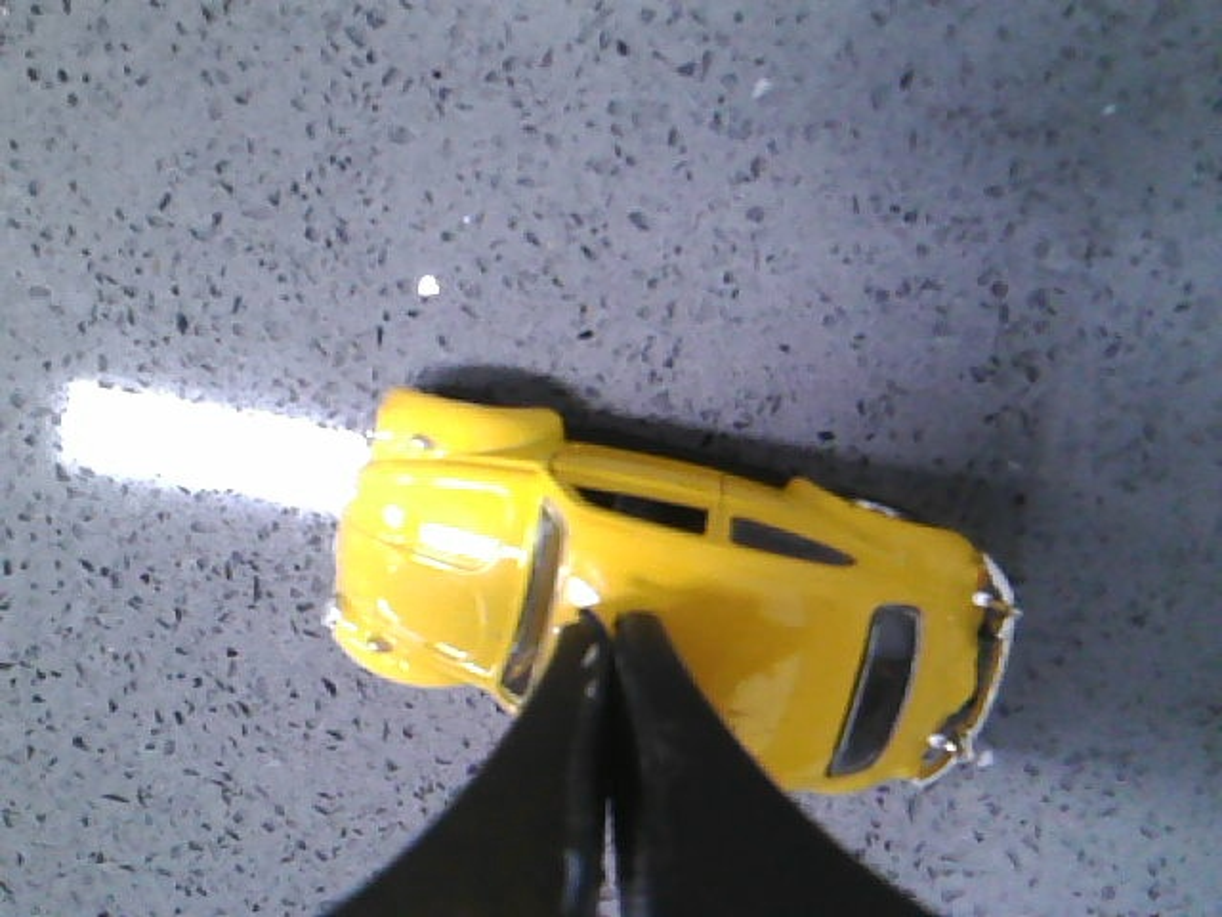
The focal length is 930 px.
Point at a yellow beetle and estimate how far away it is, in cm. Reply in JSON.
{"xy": [842, 629], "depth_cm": 13.2}
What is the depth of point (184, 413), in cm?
16.6
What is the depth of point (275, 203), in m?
0.160
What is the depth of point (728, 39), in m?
0.151
